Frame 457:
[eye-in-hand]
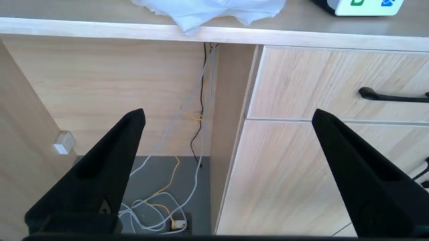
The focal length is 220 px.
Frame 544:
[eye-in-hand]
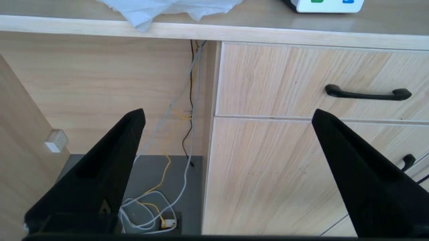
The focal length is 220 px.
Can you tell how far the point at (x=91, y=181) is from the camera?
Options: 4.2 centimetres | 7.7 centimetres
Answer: 7.7 centimetres
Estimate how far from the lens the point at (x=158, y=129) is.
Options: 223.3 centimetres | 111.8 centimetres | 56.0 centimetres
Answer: 111.8 centimetres
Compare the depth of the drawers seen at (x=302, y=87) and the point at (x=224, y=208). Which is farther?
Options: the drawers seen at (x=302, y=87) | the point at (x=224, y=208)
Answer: the point at (x=224, y=208)
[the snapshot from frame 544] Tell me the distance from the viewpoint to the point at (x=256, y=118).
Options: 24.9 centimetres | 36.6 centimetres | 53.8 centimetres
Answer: 36.6 centimetres
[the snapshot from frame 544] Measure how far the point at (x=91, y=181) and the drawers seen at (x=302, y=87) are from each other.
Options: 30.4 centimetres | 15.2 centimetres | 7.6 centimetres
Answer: 30.4 centimetres
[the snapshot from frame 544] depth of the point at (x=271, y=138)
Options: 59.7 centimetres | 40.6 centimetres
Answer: 40.6 centimetres
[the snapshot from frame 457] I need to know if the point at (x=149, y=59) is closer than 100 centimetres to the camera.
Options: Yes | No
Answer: Yes
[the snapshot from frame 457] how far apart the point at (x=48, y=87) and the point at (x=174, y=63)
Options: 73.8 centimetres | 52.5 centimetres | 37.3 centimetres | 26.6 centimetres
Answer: 52.5 centimetres
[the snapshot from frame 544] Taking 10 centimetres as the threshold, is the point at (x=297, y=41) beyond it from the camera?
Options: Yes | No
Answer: Yes
